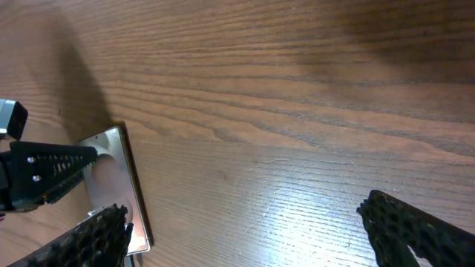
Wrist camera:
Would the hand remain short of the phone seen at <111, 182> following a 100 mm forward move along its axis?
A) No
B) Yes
B
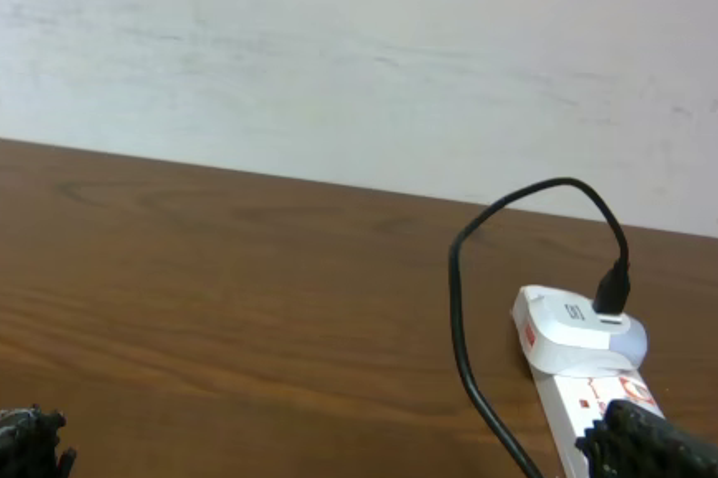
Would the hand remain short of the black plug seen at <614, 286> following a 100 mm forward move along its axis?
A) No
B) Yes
B
